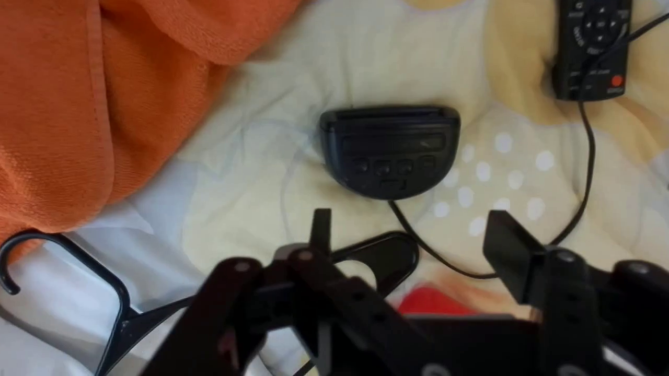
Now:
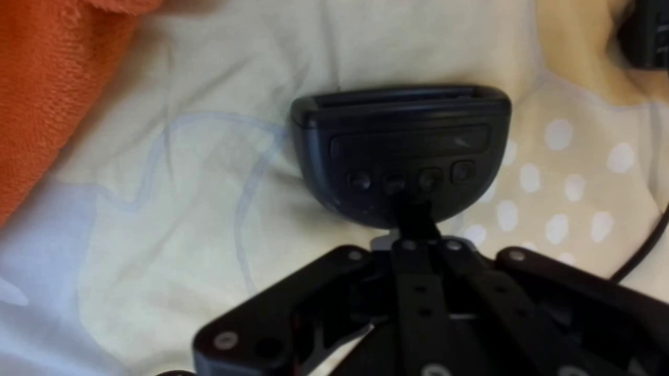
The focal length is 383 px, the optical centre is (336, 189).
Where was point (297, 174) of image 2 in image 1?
[322, 161]
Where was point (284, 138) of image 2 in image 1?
[314, 137]
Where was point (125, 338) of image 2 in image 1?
[208, 261]
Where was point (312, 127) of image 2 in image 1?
[332, 131]
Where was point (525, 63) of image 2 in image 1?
[479, 94]
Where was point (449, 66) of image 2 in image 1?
[426, 94]
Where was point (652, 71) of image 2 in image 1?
[570, 102]
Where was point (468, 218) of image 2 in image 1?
[437, 197]
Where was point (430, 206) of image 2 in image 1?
[405, 184]
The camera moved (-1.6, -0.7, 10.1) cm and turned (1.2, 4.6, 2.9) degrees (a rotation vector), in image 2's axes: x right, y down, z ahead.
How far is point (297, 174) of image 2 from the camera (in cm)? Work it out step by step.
Same point in image 1: (322, 161)
Lens distortion: small
Without the rotation = (322, 161) rotated by (-1.2, -4.6, -2.9) degrees = (290, 170)
Shift in x = 290 − 297 = -7 px, too small to triangulate
Estimated depth ≈ 19.0 cm
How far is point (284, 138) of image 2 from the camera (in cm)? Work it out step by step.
Same point in image 1: (314, 137)
Lens distortion: small
Without the rotation = (314, 137) rotated by (-1.2, -4.6, -2.9) degrees = (281, 147)
Shift in y = 147 − 138 = 9 px, too small to triangulate
Estimated depth ≈ 18.5 cm
